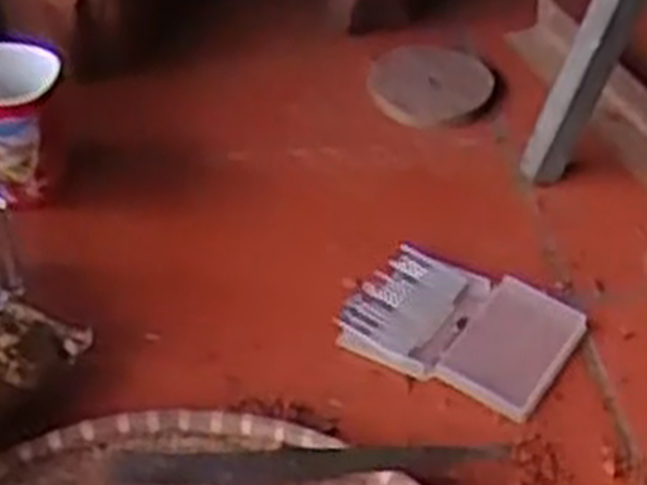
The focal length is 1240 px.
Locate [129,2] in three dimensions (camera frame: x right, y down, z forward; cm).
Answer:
(-15.0, -18.6, 98.4)

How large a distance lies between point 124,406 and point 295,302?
0.147 meters

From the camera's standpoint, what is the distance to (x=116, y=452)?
69.6 cm

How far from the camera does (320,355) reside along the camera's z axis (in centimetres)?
76.4

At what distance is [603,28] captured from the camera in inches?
32.62

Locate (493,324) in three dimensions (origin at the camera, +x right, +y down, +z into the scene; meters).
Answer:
(0.106, 0.051, 0.769)

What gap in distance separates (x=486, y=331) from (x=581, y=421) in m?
0.084

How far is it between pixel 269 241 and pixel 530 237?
18.1cm

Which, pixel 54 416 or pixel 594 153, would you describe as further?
pixel 594 153

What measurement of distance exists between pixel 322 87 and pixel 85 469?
1.342 feet

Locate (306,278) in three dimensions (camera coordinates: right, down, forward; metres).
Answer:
(-0.011, 0.024, 0.842)

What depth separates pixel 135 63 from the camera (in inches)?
39.50

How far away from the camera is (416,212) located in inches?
34.32

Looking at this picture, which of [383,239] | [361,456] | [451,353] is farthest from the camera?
[383,239]

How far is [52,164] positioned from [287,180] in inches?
6.39

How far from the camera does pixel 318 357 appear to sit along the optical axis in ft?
2.502

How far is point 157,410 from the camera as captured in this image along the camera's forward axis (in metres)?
0.714

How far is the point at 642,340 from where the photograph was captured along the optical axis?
0.769m

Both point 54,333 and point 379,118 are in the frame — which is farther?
point 379,118

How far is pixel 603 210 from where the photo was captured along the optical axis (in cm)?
87.1

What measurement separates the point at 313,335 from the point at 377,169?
0.607 ft

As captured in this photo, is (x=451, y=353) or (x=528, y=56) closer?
(x=451, y=353)

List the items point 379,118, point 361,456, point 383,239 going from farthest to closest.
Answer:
point 379,118 > point 383,239 > point 361,456
